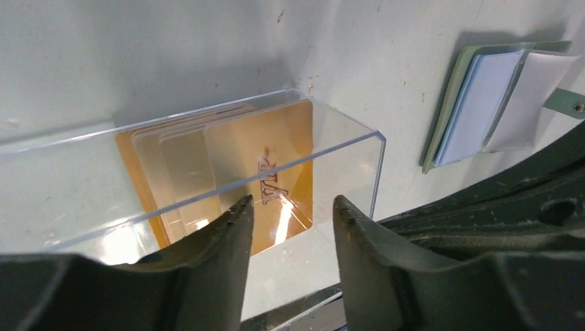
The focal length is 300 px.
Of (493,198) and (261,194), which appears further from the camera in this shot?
(261,194)

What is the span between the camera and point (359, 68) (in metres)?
0.170

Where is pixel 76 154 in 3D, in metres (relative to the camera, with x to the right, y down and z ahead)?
(-0.088, -0.004, 0.118)

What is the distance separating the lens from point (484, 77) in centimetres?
22.0

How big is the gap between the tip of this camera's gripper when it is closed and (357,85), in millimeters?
82

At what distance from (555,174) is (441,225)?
0.125ft

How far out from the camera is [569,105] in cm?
28.3

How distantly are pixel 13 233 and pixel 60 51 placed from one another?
77mm

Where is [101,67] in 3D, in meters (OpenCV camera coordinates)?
(-0.072, -0.037, 0.109)

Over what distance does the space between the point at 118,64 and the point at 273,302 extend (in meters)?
0.205

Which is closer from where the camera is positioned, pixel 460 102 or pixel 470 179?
pixel 460 102

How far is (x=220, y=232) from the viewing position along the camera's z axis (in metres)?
0.097

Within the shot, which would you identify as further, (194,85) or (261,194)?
(261,194)

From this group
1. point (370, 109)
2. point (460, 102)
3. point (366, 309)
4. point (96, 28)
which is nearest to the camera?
point (366, 309)

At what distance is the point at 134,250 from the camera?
0.152m

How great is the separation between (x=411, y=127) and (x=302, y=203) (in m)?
0.109

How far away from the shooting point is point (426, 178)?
0.271 m

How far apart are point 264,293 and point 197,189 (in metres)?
0.131

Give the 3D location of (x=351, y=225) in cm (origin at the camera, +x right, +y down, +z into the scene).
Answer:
(2.0, 2.1, 10.4)

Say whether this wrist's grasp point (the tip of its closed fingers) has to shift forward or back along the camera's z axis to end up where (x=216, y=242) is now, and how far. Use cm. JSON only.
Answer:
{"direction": "back", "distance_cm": 6.1}

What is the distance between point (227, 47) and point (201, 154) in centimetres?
4.8

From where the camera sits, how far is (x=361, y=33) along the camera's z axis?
0.159 meters

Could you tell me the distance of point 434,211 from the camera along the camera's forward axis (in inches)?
4.67

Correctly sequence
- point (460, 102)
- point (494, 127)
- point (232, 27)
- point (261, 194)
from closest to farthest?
point (232, 27) < point (261, 194) < point (460, 102) < point (494, 127)

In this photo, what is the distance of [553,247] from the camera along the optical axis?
92 mm

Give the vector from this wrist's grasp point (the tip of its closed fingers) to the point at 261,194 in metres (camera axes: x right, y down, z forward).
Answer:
(-0.016, -0.004, 0.006)

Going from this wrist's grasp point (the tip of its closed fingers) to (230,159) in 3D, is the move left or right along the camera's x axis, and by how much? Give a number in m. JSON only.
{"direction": "left", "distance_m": 0.028}
